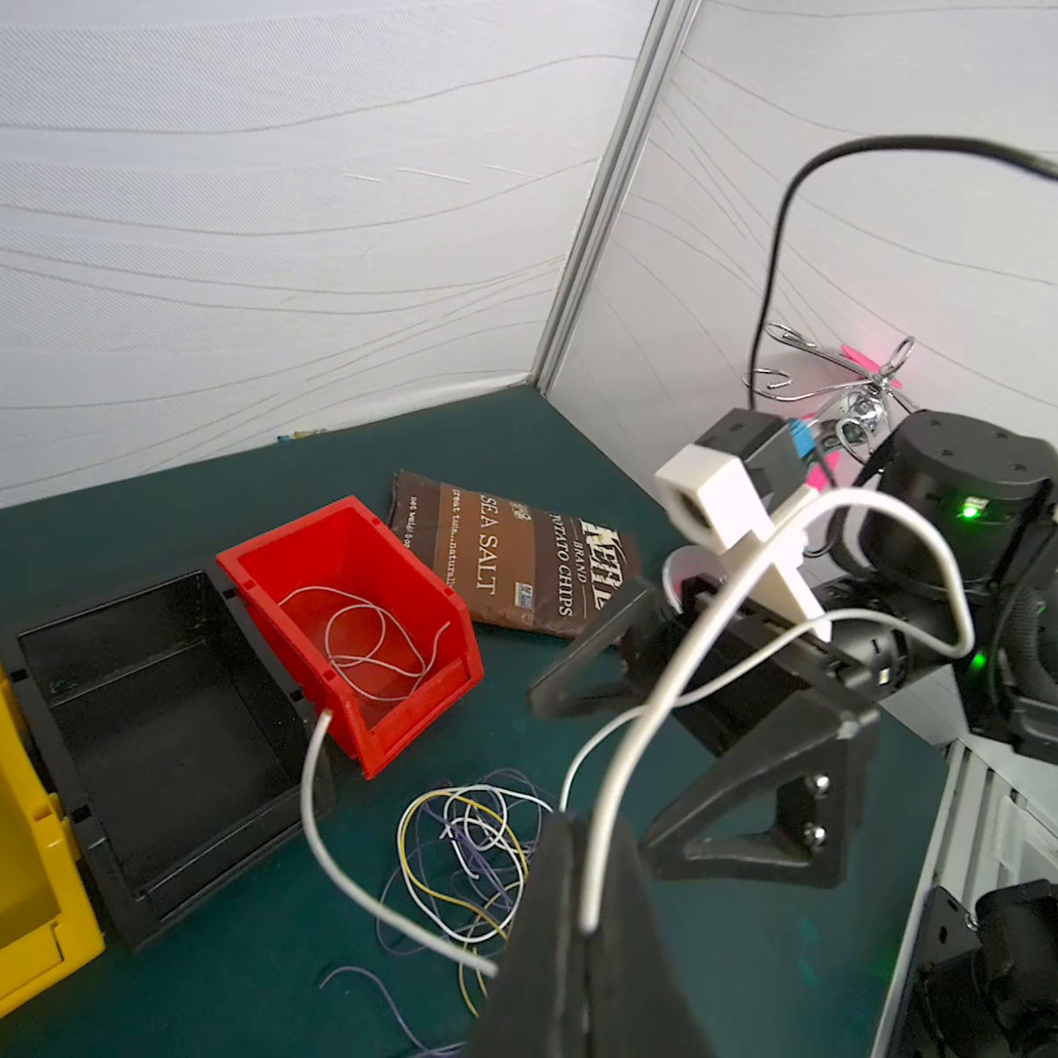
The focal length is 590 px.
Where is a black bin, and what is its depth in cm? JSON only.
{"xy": [165, 707], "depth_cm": 41.2}
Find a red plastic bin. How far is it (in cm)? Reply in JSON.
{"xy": [335, 548], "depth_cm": 51.3}
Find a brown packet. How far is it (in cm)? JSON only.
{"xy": [535, 567], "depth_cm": 60.7}
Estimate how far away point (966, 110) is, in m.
0.544
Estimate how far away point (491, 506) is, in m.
0.636
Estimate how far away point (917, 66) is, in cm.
55.7
